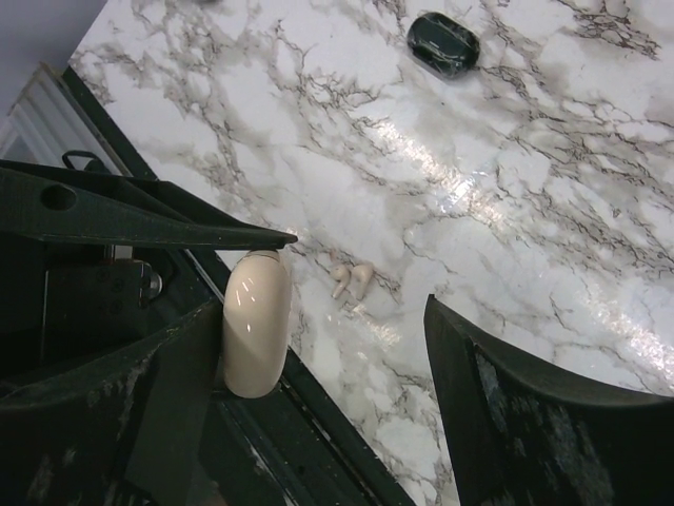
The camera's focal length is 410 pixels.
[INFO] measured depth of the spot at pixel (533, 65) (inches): 13.2
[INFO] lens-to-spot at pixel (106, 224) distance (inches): 5.4
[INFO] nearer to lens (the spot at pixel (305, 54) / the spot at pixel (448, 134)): spot at pixel (448, 134)
